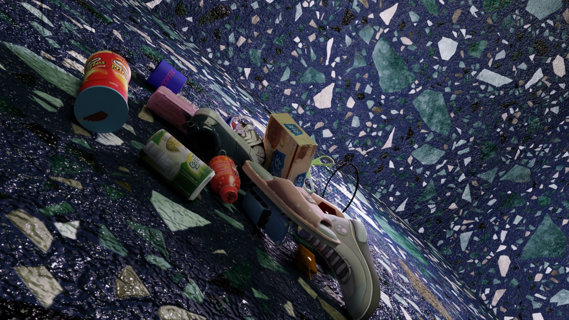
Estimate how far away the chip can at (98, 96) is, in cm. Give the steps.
Edge pixels: (105, 50), (99, 133)
Physical size parallel to the image plane ~ 15.1 cm
Size in pixels = sqrt((105 - 99)**2 + (133 - 50)**2) = 83 px
Focal length ~ 410 px
Distance from the camera = focal length * physical size / size in pixels = 410 * 15.1 / 83 = 74.6 cm
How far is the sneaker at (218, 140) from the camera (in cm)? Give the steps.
Edge pixels: (188, 120), (251, 181)
Physical size parallel to the image plane ~ 20.3 cm
Size in pixels = sqrt((251 - 188)**2 + (181 - 120)**2) = 88 px
Distance from the camera = focal length * physical size / size in pixels = 410 * 20.3 / 88 = 94.6 cm
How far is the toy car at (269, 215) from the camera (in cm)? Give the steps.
Edge pixels: (245, 195), (287, 235)
Physical size parallel to the image plane ~ 12.2 cm
Size in pixels = sqrt((287 - 245)**2 + (235 - 195)**2) = 58 px
Distance from the camera = focal length * physical size / size in pixels = 410 * 12.2 / 58 = 86.2 cm
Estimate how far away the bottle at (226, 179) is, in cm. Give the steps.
Edge pixels: (222, 154), (227, 203)
Physical size parallel to the image plane ~ 10.2 cm
Size in pixels = sqrt((227 - 222)**2 + (203 - 154)**2) = 49 px
Distance from the camera = focal length * physical size / size in pixels = 410 * 10.2 / 49 = 85.3 cm
